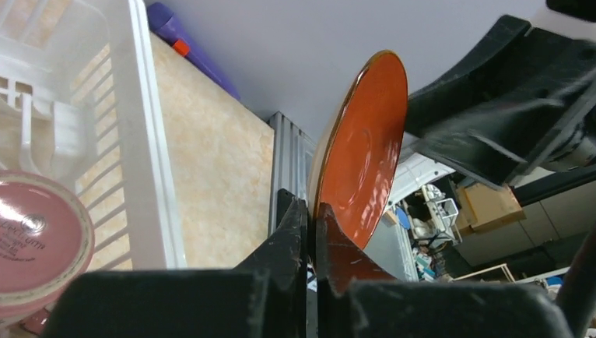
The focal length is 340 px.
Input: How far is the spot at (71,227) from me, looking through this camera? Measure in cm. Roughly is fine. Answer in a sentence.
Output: From where the picture was taken, the spot at (71,227) is about 22 centimeters away.
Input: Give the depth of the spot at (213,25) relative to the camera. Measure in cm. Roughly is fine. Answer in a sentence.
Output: From the viewpoint of this photo, the spot at (213,25) is 63 centimeters away.
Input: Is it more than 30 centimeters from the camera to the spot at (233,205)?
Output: Yep
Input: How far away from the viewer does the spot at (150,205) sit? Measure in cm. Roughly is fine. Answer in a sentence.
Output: Looking through the camera, the spot at (150,205) is about 26 centimeters away.
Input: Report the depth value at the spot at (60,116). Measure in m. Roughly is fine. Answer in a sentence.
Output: From the lens, the spot at (60,116) is about 0.32 meters away.
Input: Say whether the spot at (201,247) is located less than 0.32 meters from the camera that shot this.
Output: Nope
